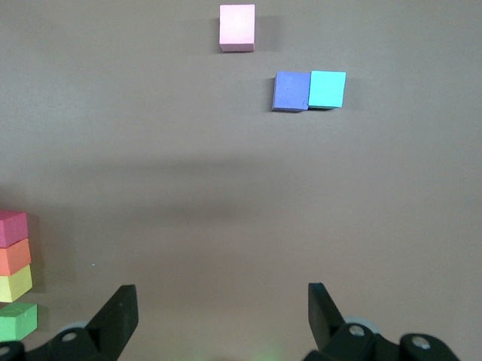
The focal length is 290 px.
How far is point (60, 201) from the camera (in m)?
0.634
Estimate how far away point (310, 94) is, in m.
0.501
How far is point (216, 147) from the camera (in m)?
0.591
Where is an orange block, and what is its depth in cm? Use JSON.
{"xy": [13, 256], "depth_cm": 61.1}
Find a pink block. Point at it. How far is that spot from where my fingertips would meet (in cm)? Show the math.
Where the fingertips would meet: at (223, 287), depth: about 16.4 cm
Pink block: at (13, 231), depth: about 60.9 cm
Forward = object depth - fingertip depth = 60.9 - 16.4 = 44.5 cm
Right of the fingertips: about -47.2 cm
Down from the fingertips: about 4.5 cm
Distance = sqrt(forward^2 + right^2 + down^2) = sqrt(44.5^2 + (-47.2)^2 + 4.5^2) = 65.0 cm
